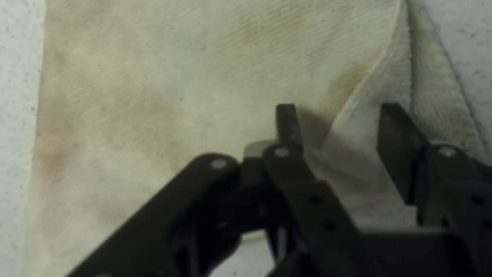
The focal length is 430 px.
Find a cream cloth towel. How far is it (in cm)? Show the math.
Position in the image: (229, 12)
Edge pixels: (42, 75), (453, 75)
Size in the image = 453 - 42 = 411 px
Real size ≈ 18.5 cm
Distance from the camera = focal length × real size / size in the image = 430 × 18.5 / 411 = 19.4 cm
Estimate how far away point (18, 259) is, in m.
0.268
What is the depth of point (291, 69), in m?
0.177
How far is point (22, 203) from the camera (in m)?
0.251
